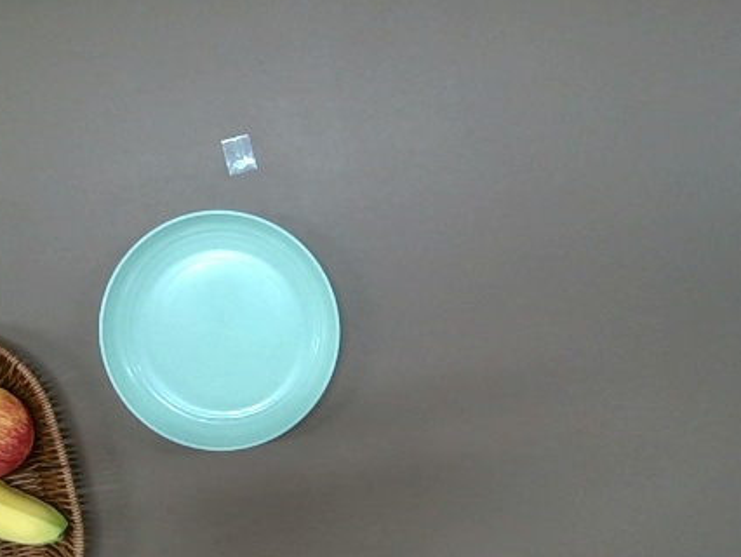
> What's the actual width across the mint-green plate near 218,329?
Around 0.198 m, I'd say.
> depth of the mint-green plate near 218,329
The mint-green plate near 218,329 sits about 0.570 m away.
> Let me check the distance from the mint-green plate near 218,329 to the small white scrap near 240,155.
Close to 0.147 m.
